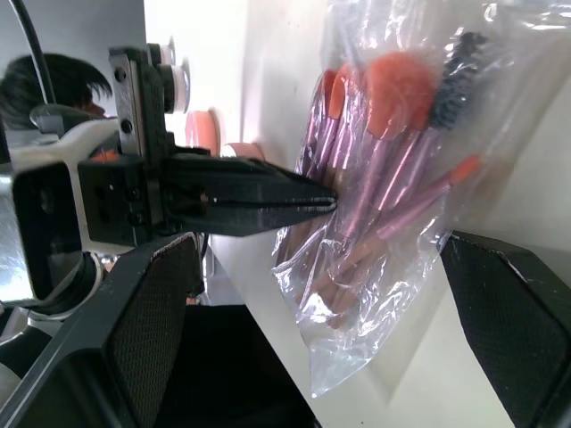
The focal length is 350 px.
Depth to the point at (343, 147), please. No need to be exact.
11 cm
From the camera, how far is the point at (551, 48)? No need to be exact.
7 cm
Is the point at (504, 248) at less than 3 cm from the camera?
nope
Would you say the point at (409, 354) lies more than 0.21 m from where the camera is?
nope
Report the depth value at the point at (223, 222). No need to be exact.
13 cm
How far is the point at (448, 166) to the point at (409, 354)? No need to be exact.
6 cm
